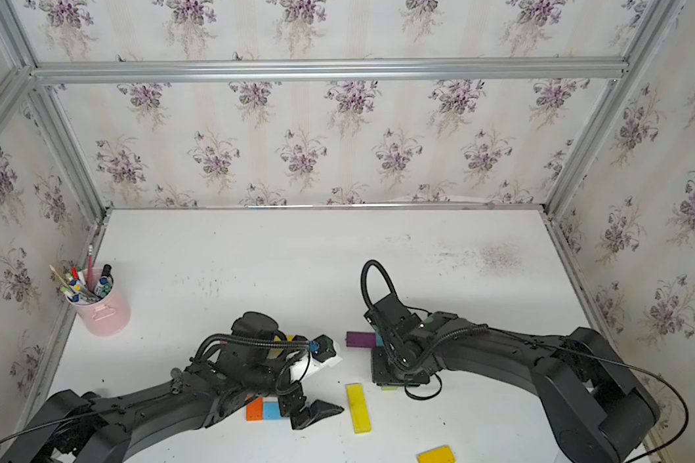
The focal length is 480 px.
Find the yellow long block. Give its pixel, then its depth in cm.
(361, 416), 88.4 cm
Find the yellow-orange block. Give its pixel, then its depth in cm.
(436, 459), 83.9 cm
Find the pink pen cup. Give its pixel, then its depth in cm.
(108, 316), 94.8 cm
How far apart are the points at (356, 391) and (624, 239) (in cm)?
66.8
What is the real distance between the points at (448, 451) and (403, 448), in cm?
7.8
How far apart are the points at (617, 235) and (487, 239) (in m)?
0.27
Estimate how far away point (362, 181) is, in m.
1.24
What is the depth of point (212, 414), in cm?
62.8
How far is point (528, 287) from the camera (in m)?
1.09
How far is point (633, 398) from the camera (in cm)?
49.7
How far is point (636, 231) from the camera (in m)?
1.00
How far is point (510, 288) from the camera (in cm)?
109.7
